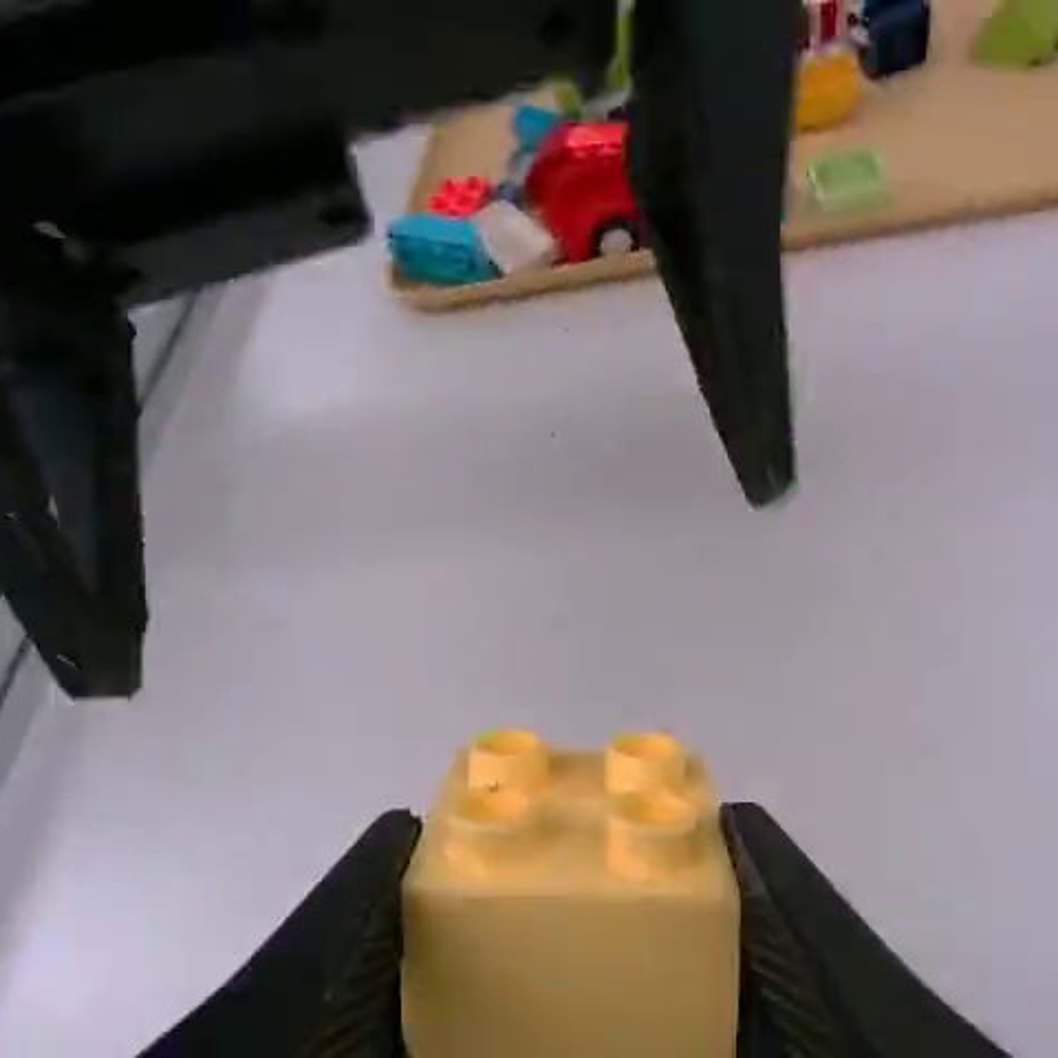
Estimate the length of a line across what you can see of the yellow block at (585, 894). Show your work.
Actual size ≈ 3.1 cm
Opposite edges: (404, 894), (737, 894)
Size in the image = 737 − 404 = 333 px
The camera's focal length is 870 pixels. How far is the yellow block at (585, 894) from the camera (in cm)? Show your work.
Depth = focal length × actual size ÷ size in the image = 870 × 3.1 ÷ 333 = 8.1 cm
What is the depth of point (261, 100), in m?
0.13
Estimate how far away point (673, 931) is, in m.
0.08
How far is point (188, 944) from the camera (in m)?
0.29
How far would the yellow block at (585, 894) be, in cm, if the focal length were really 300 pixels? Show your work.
Depth = focal length × actual size ÷ size in the image = 300 × 3.1 ÷ 333 = 2.8 cm
